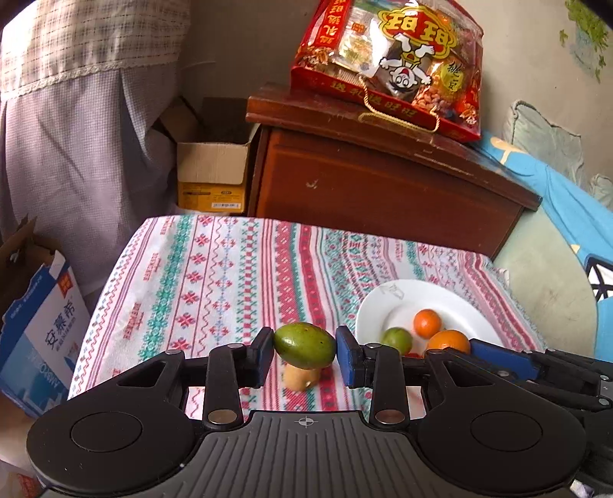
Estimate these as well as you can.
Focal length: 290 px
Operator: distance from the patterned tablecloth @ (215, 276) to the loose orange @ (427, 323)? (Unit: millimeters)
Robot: around 232 mm
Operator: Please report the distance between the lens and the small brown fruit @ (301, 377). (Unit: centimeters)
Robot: around 20.9 cm
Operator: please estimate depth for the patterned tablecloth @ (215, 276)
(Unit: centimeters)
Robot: around 29.6 cm
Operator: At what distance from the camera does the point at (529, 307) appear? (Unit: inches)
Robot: around 15.2 in
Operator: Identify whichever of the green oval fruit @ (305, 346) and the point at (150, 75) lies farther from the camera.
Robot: the point at (150, 75)
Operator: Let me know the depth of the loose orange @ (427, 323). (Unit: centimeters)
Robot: around 27.9 cm
